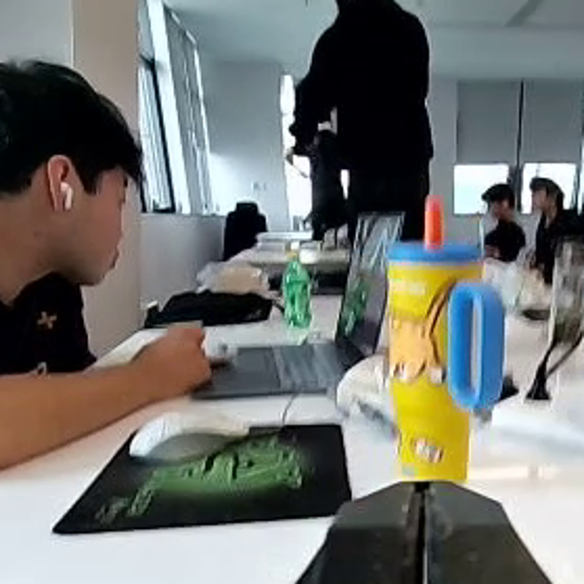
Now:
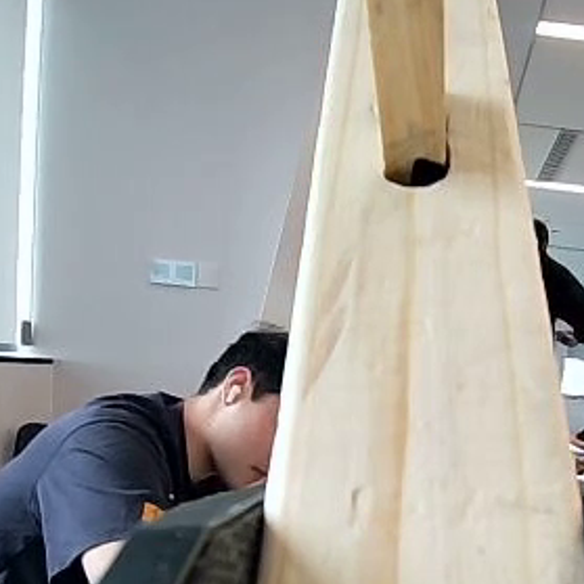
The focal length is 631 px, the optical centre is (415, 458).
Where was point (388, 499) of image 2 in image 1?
moved
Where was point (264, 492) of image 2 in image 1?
moved
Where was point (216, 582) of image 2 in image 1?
on the gripper
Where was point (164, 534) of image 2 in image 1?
on the gripper
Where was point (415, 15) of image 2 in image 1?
out of view
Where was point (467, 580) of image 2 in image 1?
moved
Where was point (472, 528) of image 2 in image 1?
moved
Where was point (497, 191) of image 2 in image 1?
moved
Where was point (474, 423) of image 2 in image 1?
moved
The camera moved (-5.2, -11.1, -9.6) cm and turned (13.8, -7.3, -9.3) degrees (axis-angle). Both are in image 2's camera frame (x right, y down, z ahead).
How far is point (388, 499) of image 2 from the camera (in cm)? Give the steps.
In image 1: it moved, so can't triangulate
Depth ≈ 8.2 cm
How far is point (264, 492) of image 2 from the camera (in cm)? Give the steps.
In image 1: it moved, so can't triangulate
Depth ≈ 8.7 cm
